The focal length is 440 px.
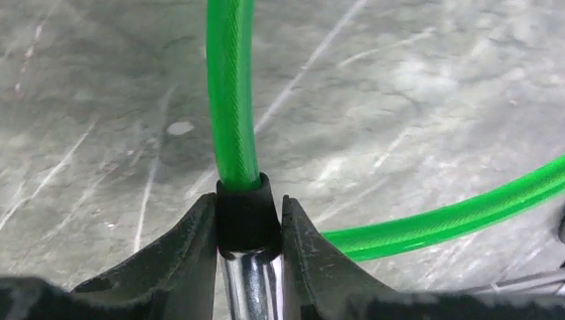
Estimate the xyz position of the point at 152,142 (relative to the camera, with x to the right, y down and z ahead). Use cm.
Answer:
(-4.4, -0.6, 14.7)

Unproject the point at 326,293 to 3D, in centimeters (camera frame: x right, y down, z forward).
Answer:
(0.7, 2.2, 7.2)

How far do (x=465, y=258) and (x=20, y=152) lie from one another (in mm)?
327

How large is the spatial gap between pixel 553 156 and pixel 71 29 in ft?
1.057

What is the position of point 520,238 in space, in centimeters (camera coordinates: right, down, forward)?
(20.9, 7.0, 38.7)

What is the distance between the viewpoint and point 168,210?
16.9 centimetres

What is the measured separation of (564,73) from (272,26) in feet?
0.650

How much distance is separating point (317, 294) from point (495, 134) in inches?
8.75

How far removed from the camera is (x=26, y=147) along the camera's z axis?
0.416 feet

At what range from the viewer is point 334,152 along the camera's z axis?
0.644 feet

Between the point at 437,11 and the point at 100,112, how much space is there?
133 millimetres

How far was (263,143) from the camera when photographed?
0.564 feet

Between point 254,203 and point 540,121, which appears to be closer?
point 254,203

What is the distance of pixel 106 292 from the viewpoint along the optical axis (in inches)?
2.70

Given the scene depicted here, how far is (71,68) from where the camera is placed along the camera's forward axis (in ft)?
0.393

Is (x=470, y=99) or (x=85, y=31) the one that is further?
(x=470, y=99)

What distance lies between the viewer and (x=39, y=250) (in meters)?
0.151

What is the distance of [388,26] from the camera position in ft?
0.547

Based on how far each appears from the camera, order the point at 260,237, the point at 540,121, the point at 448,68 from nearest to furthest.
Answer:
the point at 260,237 < the point at 448,68 < the point at 540,121

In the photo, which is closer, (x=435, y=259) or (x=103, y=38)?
(x=103, y=38)

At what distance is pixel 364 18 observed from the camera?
0.159 metres

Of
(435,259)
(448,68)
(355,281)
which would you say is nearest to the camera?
(355,281)

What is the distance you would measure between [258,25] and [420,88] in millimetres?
91
